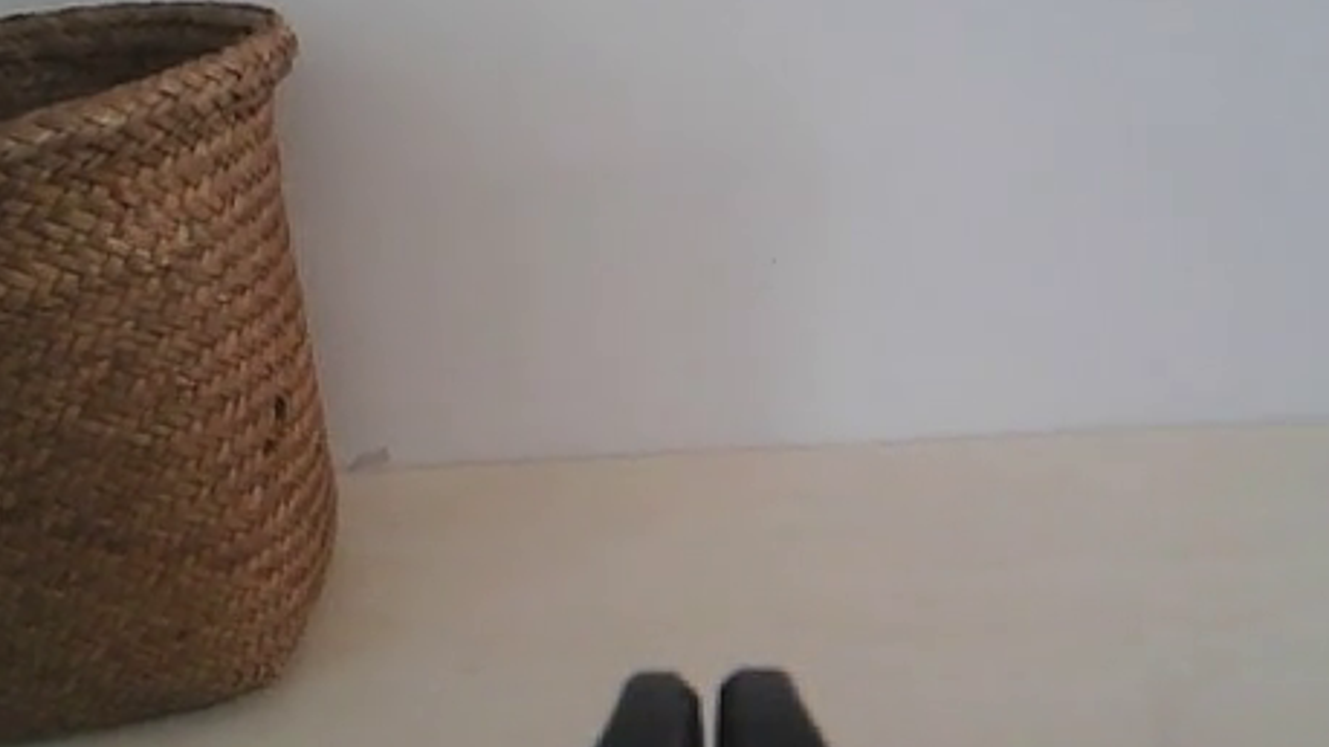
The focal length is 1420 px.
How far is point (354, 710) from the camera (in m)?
0.54
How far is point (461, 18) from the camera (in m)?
0.61
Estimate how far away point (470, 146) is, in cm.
64.0
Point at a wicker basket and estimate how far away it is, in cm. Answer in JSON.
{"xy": [70, 493], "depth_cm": 49.0}
